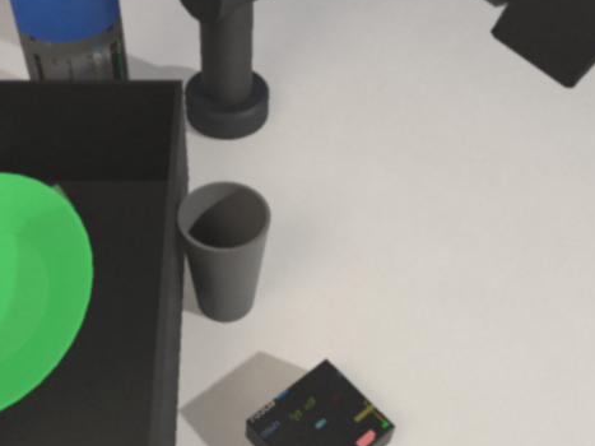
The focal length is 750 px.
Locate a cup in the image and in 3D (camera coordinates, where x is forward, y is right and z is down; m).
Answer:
(224, 227), at (0.599, -0.058, 0.004)

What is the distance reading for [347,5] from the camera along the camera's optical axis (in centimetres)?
91.8

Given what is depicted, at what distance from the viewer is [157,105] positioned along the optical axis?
635 mm

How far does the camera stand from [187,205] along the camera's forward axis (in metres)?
0.557

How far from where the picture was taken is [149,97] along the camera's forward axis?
0.628 metres

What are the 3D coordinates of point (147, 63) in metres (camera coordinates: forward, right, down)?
(0.824, -0.167, -0.178)

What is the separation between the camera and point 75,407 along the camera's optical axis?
1.815ft

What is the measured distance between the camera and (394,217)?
699 mm

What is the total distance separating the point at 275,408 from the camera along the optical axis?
537 mm

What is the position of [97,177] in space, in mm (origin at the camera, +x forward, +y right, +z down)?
(698, -189, -43)

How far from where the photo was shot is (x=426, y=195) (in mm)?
719
